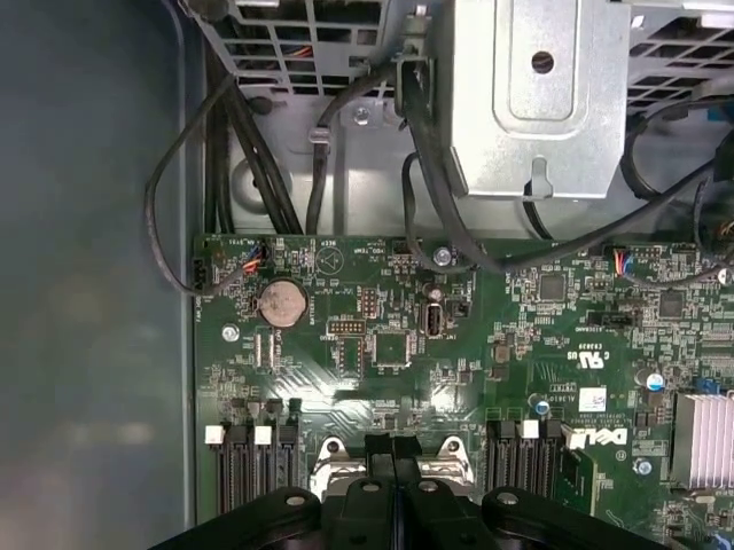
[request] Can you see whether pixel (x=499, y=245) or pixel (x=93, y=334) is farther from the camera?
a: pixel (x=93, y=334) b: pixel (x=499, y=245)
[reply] b
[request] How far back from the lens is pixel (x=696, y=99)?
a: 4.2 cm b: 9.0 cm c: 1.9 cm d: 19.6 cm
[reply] d
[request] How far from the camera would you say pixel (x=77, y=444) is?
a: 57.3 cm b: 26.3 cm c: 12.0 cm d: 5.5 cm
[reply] c
